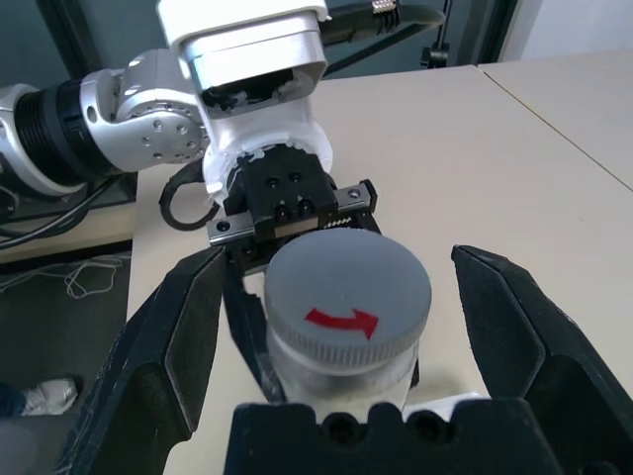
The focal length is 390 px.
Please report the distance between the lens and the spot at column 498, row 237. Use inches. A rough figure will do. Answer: The depth is 17 inches.
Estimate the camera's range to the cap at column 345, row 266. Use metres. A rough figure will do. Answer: 0.11 metres, roughly.
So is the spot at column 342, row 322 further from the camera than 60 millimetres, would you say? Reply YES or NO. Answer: YES
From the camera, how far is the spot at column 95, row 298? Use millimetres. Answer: About 1184 millimetres.
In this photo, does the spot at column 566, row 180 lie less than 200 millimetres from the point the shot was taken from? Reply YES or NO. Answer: NO
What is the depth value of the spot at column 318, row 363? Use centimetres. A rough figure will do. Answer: Around 10 centimetres.
